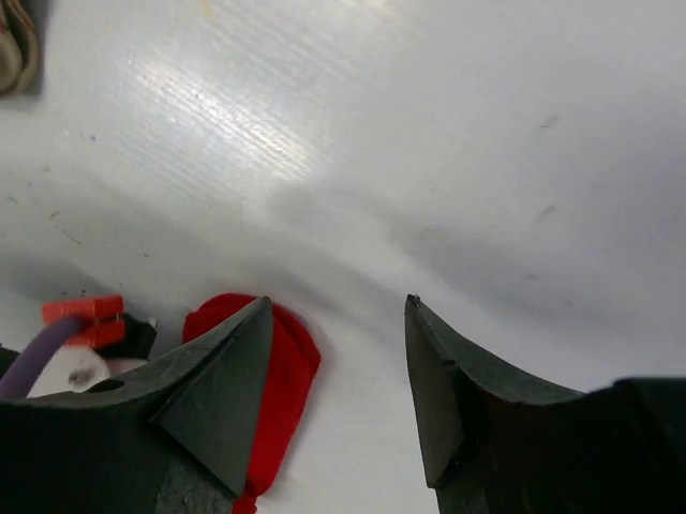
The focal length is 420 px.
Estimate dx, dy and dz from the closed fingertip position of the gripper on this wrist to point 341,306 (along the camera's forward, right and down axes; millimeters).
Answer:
(71, 0, 9)

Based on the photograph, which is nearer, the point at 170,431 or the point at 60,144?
the point at 170,431

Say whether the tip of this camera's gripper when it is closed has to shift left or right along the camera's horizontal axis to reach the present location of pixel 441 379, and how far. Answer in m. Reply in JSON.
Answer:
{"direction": "right", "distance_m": 0.024}

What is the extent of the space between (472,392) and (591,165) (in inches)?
5.19

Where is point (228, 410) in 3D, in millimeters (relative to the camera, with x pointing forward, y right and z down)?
(99, -29, 37)

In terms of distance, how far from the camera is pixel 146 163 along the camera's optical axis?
21.8 cm

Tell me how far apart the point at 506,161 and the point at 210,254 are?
0.513 feet

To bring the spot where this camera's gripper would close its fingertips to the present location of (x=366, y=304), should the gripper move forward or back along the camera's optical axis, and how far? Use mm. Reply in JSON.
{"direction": "forward", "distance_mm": 66}

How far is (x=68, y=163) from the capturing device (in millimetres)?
232

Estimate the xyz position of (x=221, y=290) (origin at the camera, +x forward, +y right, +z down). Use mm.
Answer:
(237, -73, 20)

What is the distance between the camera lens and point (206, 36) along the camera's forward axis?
0.184 m

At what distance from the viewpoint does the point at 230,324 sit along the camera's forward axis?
0.115 metres

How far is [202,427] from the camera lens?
8.2 cm

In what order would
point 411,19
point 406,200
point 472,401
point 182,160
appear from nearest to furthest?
point 472,401, point 411,19, point 406,200, point 182,160

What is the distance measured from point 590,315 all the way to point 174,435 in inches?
7.03

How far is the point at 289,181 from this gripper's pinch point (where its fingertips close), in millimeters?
78

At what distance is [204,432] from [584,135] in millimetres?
162

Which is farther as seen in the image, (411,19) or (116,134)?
(116,134)

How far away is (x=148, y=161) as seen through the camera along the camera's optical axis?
21.7 centimetres

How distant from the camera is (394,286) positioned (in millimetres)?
207

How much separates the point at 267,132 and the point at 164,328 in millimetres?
145

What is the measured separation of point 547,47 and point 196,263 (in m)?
0.196

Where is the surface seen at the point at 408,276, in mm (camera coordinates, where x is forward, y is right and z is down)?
(203, 28, 11)

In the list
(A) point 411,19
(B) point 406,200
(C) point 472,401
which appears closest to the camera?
(C) point 472,401

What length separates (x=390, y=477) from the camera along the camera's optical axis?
25.8 cm

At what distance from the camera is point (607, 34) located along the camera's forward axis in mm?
146

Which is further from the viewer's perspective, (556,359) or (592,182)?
(556,359)
